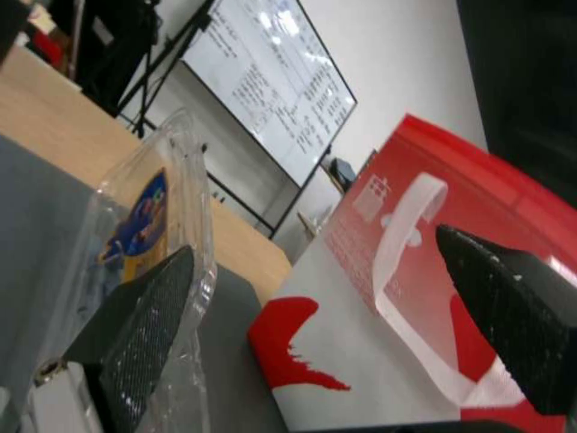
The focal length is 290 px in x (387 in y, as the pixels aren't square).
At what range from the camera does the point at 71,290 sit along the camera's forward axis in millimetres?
222

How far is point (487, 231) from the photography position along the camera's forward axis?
0.797 ft

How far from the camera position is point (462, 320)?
0.238m

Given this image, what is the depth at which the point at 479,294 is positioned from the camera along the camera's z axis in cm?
9.2
